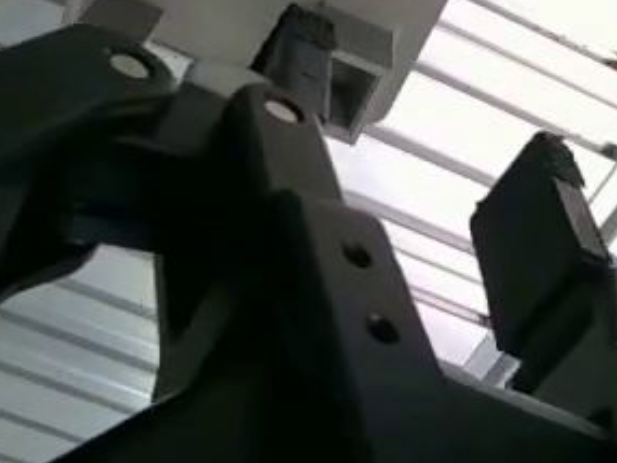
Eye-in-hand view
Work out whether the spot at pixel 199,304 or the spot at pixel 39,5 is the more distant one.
spot at pixel 39,5
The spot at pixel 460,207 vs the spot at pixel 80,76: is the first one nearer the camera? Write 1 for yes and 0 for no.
0
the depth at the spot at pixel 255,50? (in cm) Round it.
37
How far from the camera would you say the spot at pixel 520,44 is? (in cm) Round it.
36
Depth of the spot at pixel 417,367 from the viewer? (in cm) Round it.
8
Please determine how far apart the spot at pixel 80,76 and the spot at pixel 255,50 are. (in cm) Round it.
27
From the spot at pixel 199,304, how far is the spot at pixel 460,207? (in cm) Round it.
33
